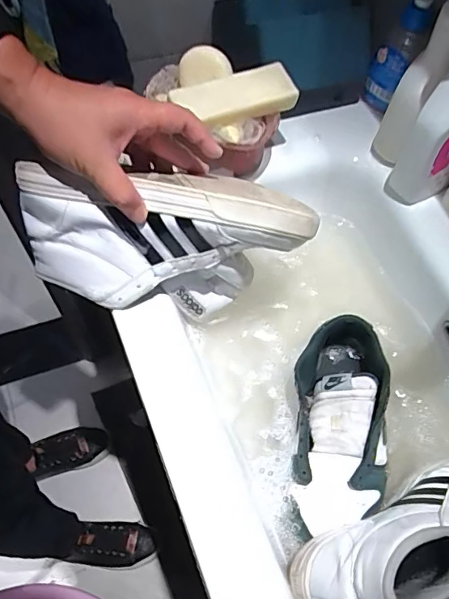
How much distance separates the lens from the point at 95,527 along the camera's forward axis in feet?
3.46

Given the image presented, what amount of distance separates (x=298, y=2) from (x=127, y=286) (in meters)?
0.41

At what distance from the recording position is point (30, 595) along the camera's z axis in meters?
0.71

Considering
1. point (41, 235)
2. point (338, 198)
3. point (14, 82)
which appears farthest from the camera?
point (338, 198)

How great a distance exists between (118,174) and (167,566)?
0.96 metres

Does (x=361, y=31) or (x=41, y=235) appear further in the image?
(x=361, y=31)

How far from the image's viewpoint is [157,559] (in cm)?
106.4

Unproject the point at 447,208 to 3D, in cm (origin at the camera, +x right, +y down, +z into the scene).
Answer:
(27.9, -10.8, 60.7)

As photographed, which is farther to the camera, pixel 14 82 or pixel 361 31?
pixel 361 31

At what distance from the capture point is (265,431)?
51.8cm

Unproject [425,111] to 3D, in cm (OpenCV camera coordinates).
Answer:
(21.7, -19.6, 54.2)

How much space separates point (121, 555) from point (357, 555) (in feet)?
2.81

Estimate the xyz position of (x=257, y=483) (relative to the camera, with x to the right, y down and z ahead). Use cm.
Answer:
(3.6, 19.9, 48.7)

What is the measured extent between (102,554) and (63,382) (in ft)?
1.55

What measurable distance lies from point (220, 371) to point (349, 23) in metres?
0.45

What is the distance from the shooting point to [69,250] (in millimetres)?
480

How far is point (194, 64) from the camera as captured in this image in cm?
58.9

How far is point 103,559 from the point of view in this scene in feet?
3.45

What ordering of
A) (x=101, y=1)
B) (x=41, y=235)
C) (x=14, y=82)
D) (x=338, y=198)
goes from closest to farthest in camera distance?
(x=14, y=82) → (x=41, y=235) → (x=101, y=1) → (x=338, y=198)

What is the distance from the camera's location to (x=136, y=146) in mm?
505

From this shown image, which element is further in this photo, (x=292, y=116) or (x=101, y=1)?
(x=292, y=116)

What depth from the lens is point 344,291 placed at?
634 mm

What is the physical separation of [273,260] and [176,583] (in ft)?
2.71
